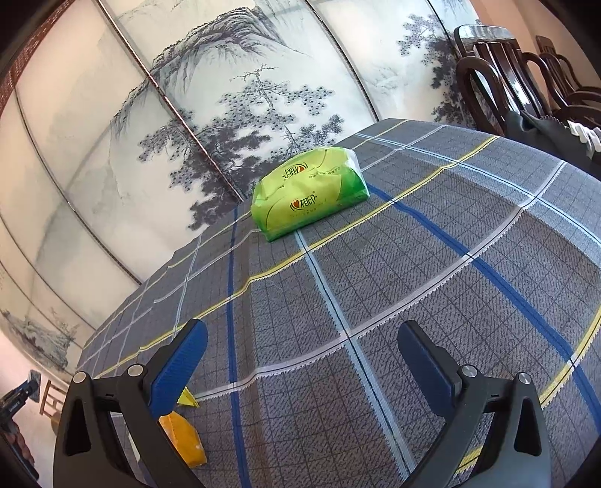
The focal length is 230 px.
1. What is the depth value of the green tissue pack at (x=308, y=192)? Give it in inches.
Close to 9.7 inches.
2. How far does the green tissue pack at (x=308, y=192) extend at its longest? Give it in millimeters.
Somewhere around 136 millimeters.
